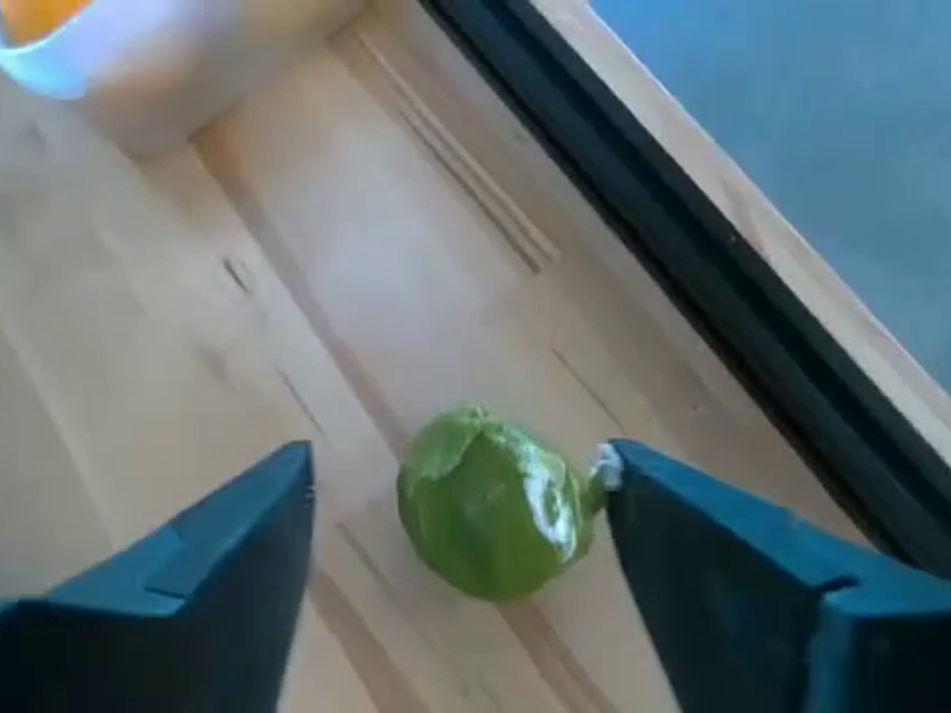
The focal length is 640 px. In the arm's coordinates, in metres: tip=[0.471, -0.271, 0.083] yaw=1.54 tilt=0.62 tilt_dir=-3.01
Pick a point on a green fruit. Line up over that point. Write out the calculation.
Green fruit: at (494, 502)
Spot straight below the gripper: (476, 481)
Gap right in the image ≈ 0.003 m
Gap up in the image ≈ -0.004 m
Image right, in the arm's axes = (cos(yaw), sin(yaw)) = (cos(1.54), sin(1.54)) = (0.031, 1.000)
Image up, in the arm's axes = (-sin(yaw), cos(yaw)) = (-1.000, 0.031)
Move = gap right × image right + gap up × image up = 0.003 × (0.031, 1.000) + (-0.004) × (-1.000, 0.031) = (0.004, 0.003) m
Target = tip + move = (0.471, -0.271) + (0.004, 0.003) = (0.475, -0.268) m
Length of the move = √(0.004² + 0.003²) = 0.005 m
Lined up already (within 0.02 m)? 0.005 < 0.02, so yes
